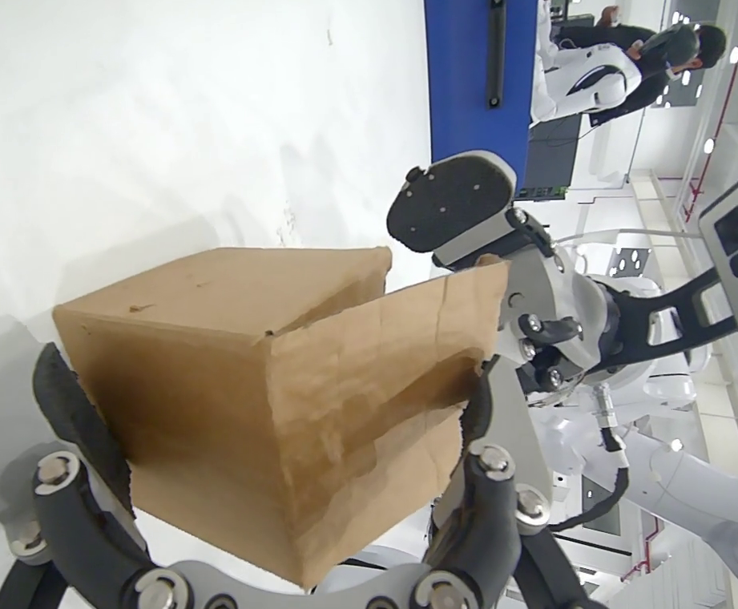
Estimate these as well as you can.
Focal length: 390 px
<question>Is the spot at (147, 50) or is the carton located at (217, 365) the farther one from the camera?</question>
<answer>spot at (147, 50)</answer>
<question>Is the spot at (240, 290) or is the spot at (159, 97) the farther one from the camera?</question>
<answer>spot at (159, 97)</answer>
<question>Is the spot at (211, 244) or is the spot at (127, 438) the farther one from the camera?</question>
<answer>spot at (211, 244)</answer>
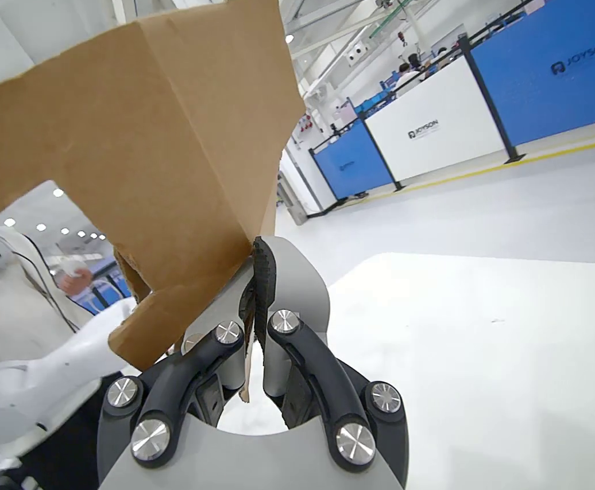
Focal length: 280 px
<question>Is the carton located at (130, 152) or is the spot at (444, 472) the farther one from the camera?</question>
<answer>spot at (444, 472)</answer>
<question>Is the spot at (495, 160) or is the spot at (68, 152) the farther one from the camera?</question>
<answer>spot at (495, 160)</answer>
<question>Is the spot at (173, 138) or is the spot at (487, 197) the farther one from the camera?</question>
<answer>spot at (487, 197)</answer>
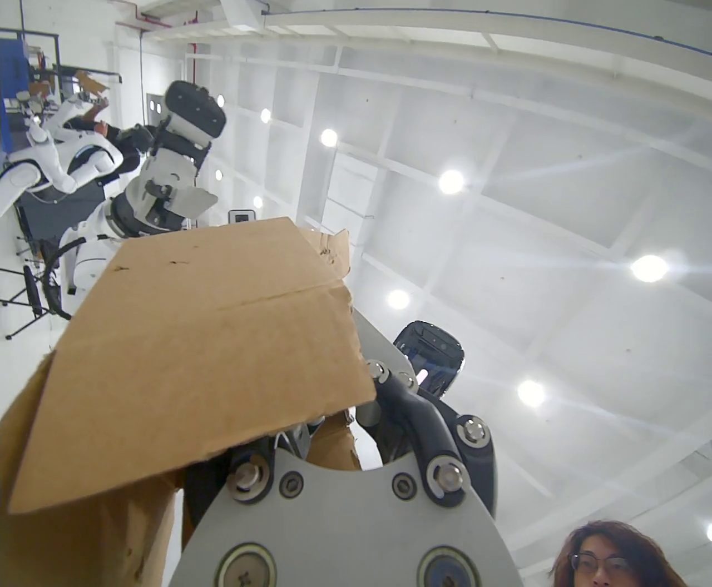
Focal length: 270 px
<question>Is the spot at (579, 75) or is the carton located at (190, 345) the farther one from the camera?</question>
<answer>spot at (579, 75)</answer>
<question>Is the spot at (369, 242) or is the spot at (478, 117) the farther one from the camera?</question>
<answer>spot at (369, 242)</answer>
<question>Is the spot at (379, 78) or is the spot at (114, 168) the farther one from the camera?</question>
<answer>spot at (379, 78)</answer>
